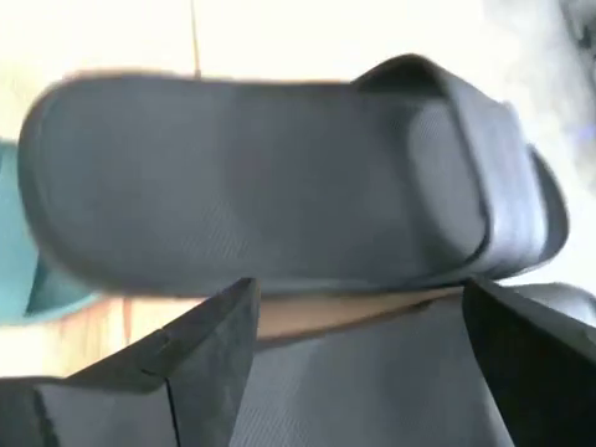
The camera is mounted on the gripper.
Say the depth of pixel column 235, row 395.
8.7 centimetres

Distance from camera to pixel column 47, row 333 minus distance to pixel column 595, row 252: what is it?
-172.1 centimetres

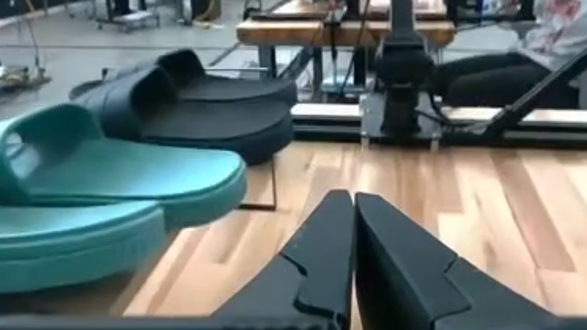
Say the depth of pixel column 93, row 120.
41.5 centimetres

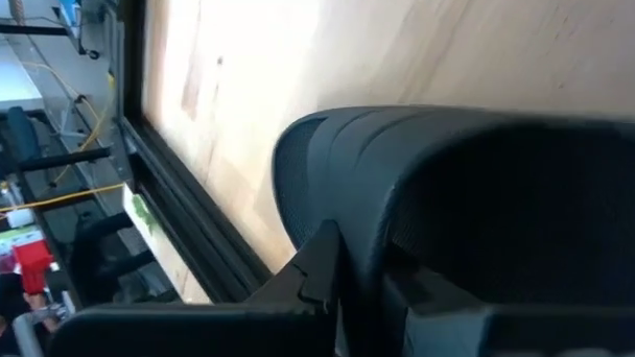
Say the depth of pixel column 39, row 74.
316.4 centimetres

